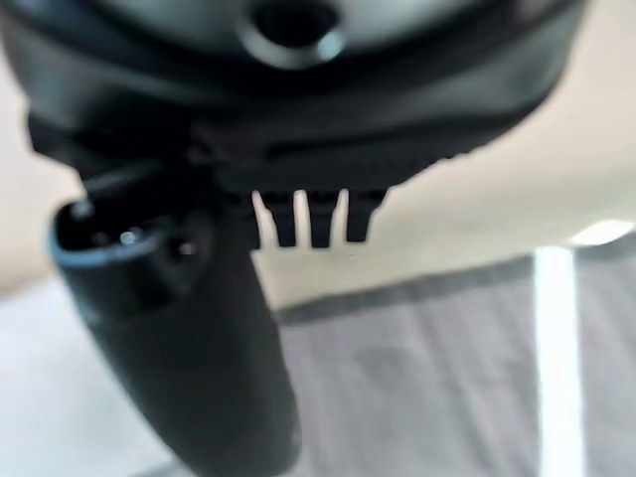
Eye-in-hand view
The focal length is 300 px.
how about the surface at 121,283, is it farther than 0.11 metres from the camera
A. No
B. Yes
A.
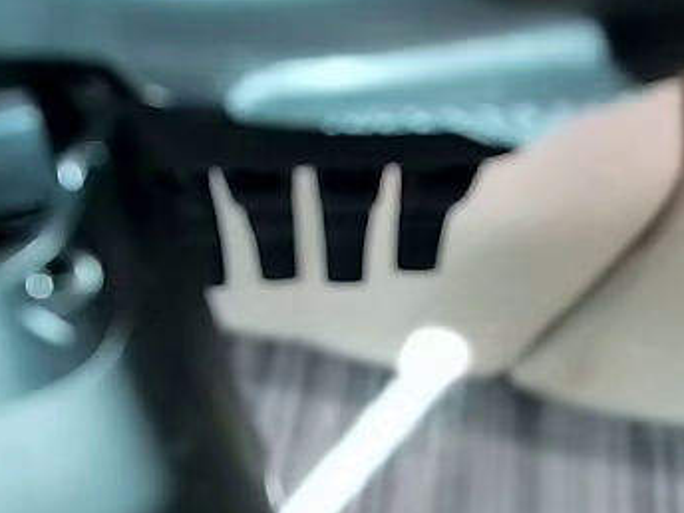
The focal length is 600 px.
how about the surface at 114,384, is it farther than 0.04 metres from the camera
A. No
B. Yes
B.
